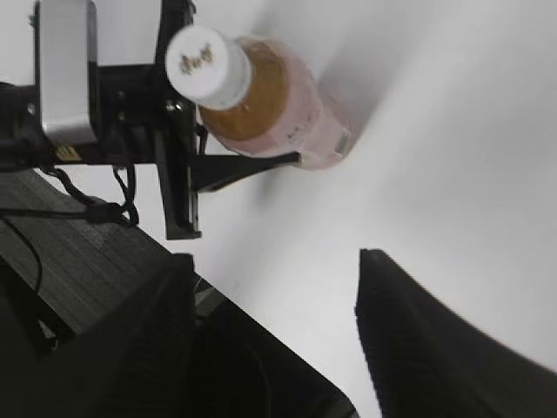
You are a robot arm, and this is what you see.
Using the camera on the wrist, should the hand be nudged up or down to point right at the cap near [207, 65]?

Up, as the camera sees it.

On which side, left or right, of the fingers is the cap near [207, 65]?

Left, I think.

Along the direction of approach, how far does the cap near [207, 65] lie ahead of the tips? I need it in cm.

8.4 centimeters from the fingertips.

